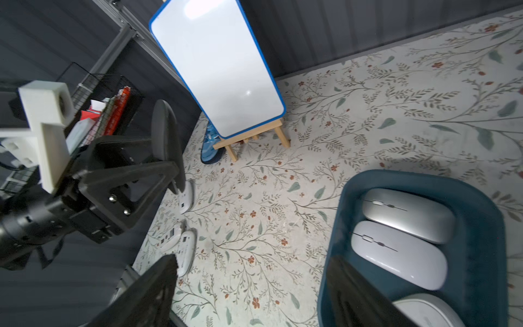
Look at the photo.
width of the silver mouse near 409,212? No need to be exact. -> 55 millimeters
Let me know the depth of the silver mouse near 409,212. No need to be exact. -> 272 millimeters
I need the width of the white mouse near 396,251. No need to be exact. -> 56 millimeters
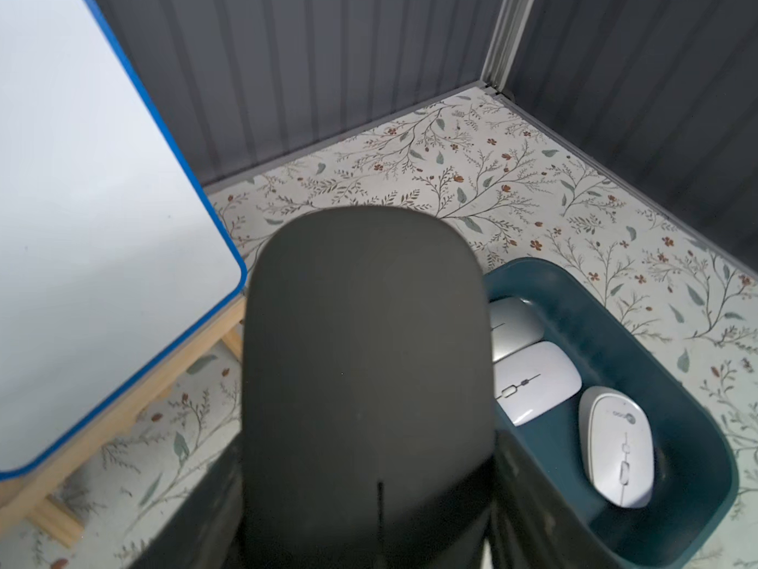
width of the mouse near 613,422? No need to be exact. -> 65 millimeters
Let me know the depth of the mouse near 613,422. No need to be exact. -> 340 millimeters
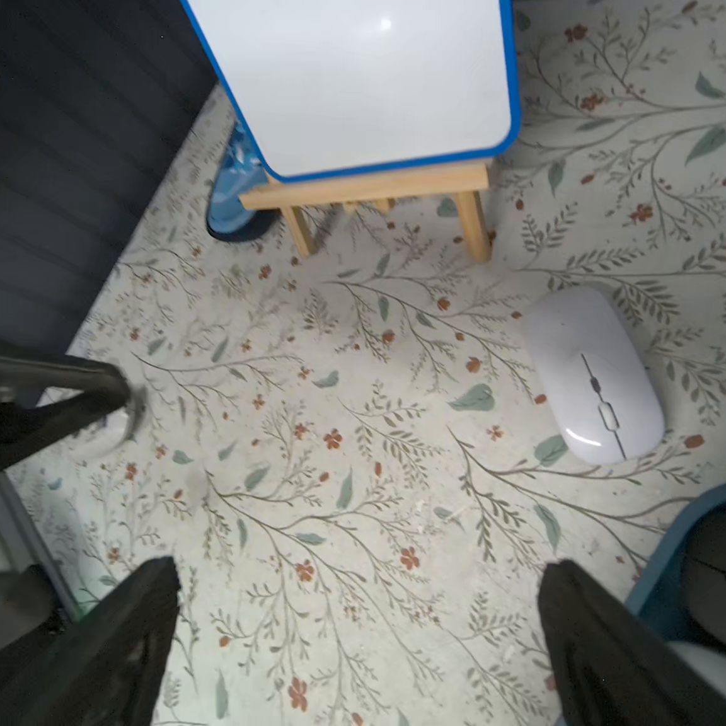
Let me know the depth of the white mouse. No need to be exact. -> 261 millimeters
